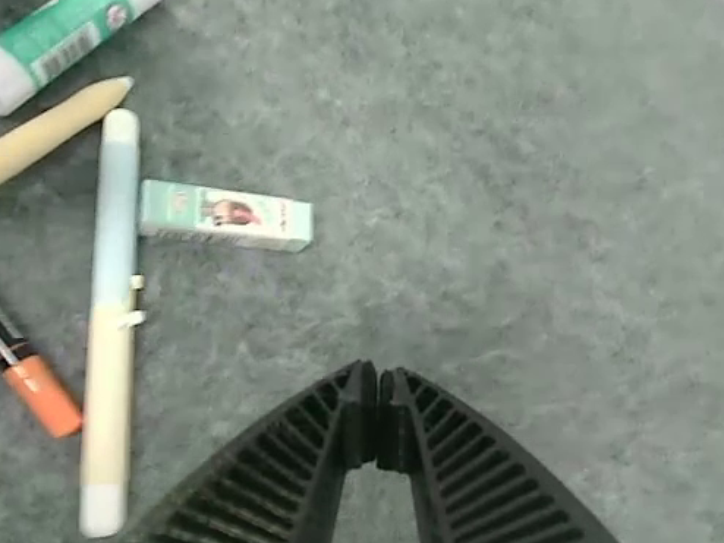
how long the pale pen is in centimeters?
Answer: 13.8 centimetres
